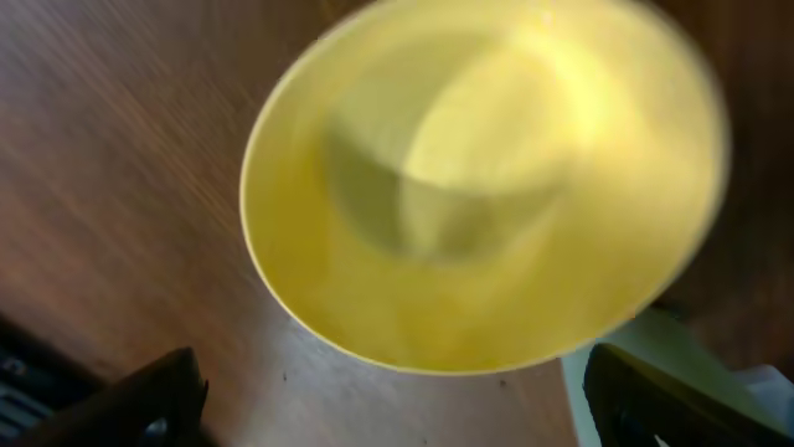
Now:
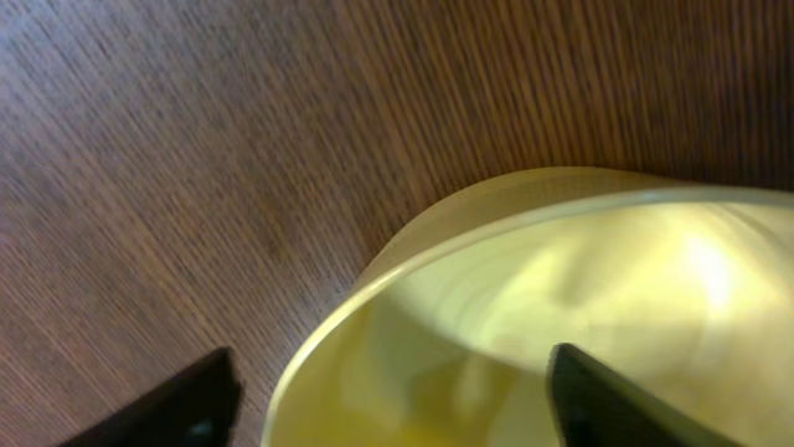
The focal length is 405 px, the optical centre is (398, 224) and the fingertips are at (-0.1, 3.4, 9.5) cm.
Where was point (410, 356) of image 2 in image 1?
[369, 199]
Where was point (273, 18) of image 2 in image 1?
out of view
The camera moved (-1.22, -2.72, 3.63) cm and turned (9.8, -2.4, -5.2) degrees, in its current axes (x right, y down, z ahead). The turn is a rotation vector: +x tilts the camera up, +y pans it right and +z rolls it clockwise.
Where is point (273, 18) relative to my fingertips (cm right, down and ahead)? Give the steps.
In image 1: out of view, so can't triangulate
Depth by eye ≈ 8.4 cm
Right of the camera = (x − centre x) × depth / focal length = (273 − 398) × 8.4 / 405 = -2.6 cm
Down from the camera = (y − centre y) × depth / focal length = (18 − 224) × 8.4 / 405 = -4.3 cm
From the fingertips = (right, down, depth) − fingertips = (-2.6, -4.3, 8.4) − (-0.1, 3.4, 9.5) = (-2.5, -7.7, -1.1) cm
If I closed now, would that point be between the fingertips? no
